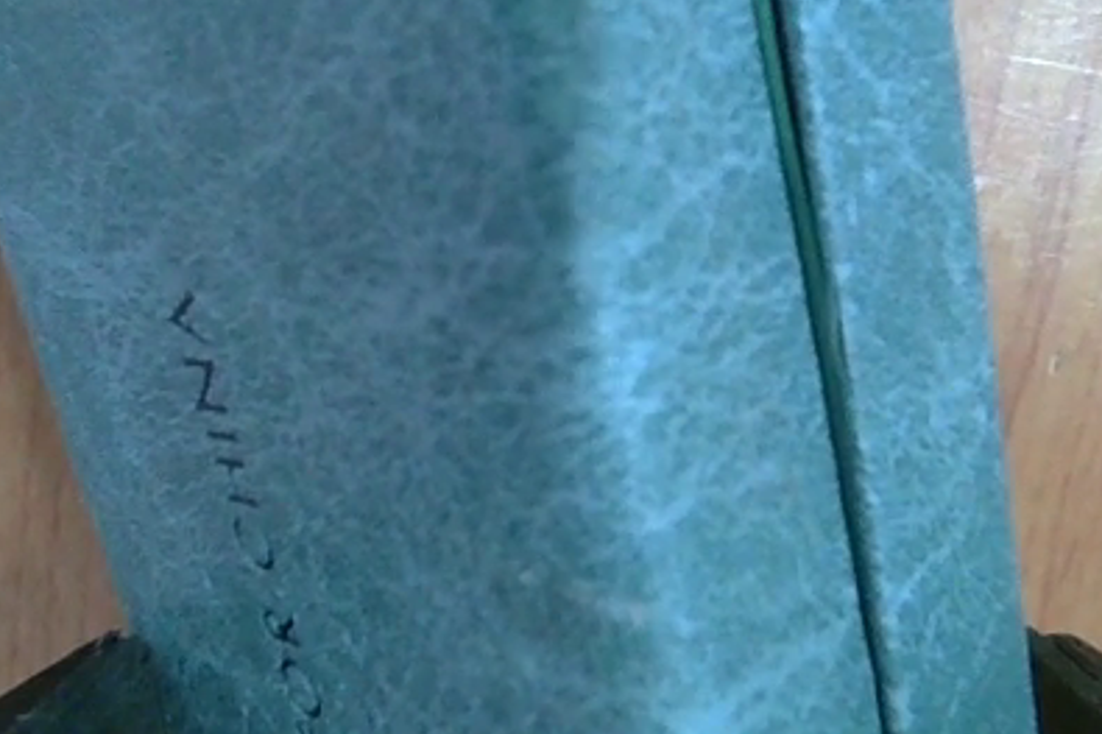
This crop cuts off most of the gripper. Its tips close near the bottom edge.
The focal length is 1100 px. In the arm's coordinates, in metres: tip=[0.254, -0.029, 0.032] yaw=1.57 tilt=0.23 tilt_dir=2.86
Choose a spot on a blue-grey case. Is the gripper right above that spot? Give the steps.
Blue-grey case: pixel (520, 246)
Where the gripper would land: (581, 704)
Offset right in the image ≈ -0.005 m
Offset up in the image ≈ 0.046 m
Image right, in the arm's axes = (cos(yaw), sin(yaw)) = (cos(1.57), sin(1.57)) = (0.001, 1.000)
Image up, in the arm's axes = (-sin(yaw), cos(yaw)) = (-1.000, 0.001)
Move = offset right × image right + offset up × image up = -0.005 × (0.001, 1.000) + 0.046 × (-1.000, 0.001) = (-0.046, -0.005) m
New position = tip + move = (0.254, -0.029) + (-0.046, -0.005) = (0.208, -0.034) m
Distance to move = √((-0.046)² + (-0.005)²) = 0.046 m
Lined up (within 0.02 m)? 0.046 ≥ 0.02, so no
